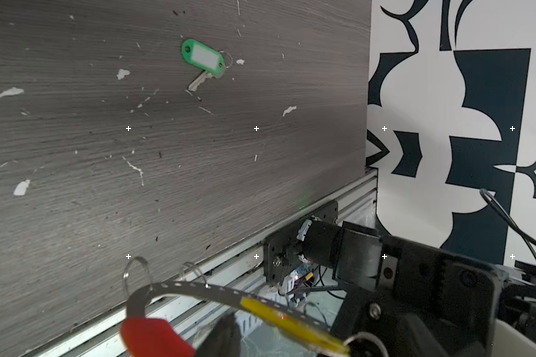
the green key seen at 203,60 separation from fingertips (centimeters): 30
